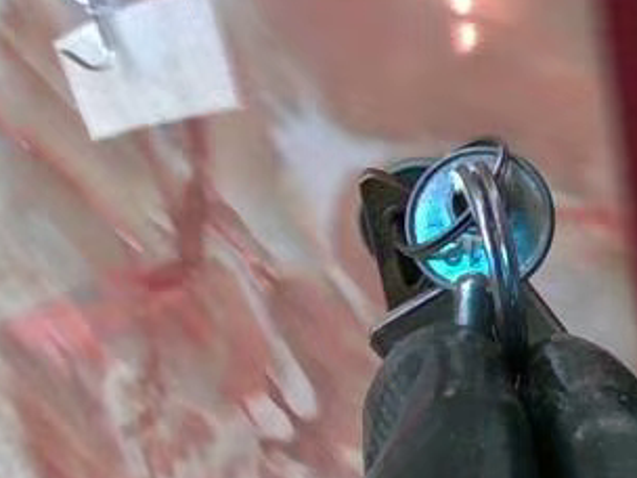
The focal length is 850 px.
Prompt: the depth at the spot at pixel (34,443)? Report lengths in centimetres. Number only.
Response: 63.0

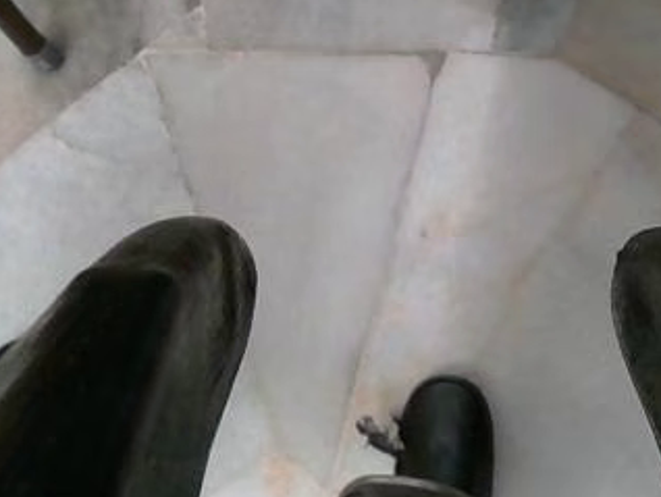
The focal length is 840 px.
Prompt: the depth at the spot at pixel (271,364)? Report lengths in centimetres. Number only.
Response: 66.5

